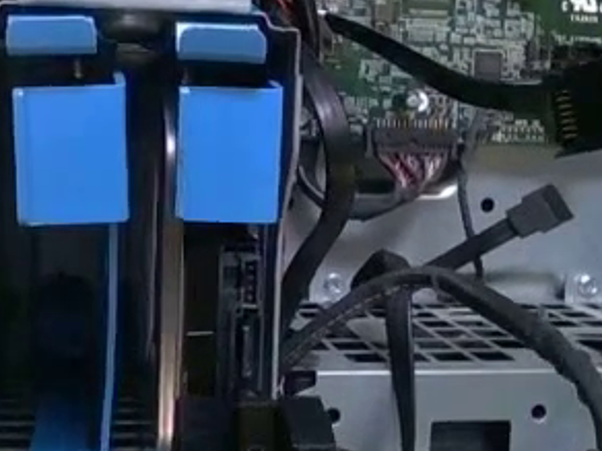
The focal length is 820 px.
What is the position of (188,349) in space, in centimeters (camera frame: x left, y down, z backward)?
(2.3, 2.5, -16.4)

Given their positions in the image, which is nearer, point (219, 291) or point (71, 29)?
point (71, 29)

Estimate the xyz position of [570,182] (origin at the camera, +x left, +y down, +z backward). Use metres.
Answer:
(-0.106, -0.018, -0.341)

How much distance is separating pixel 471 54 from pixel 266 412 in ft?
0.635

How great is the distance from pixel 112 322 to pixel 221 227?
49 mm

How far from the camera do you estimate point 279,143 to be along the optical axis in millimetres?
159

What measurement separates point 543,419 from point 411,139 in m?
0.108

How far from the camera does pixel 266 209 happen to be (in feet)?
0.523

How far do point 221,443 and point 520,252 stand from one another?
0.217 metres

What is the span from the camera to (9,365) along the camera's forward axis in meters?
0.280

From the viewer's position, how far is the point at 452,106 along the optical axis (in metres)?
0.311

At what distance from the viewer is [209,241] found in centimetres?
16.2

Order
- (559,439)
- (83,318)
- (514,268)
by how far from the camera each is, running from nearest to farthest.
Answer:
1. (559,439)
2. (83,318)
3. (514,268)

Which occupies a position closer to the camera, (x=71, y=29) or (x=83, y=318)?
(x=71, y=29)

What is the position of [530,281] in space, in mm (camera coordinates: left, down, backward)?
(-90, 22, -342)

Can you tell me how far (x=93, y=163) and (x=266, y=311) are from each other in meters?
0.047

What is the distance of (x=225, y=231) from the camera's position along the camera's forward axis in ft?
0.533

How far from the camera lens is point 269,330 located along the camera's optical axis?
0.558 ft

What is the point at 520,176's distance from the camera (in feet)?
1.098

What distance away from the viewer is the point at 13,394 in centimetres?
25.4

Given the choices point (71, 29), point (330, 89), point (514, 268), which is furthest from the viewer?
point (514, 268)

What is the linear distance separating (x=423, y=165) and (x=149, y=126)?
163 millimetres

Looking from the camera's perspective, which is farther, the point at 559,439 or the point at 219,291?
the point at 559,439
